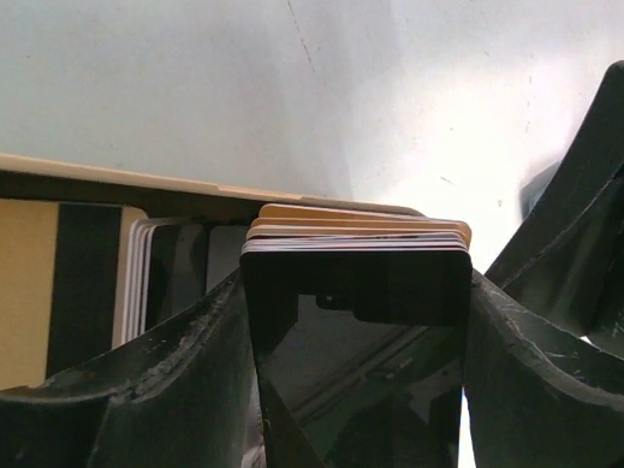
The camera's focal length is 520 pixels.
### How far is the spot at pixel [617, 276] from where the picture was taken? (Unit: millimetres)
Around 155 mm

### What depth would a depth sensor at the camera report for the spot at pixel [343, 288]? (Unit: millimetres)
Around 122 mm

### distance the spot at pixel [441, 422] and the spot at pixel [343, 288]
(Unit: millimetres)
Around 46 mm

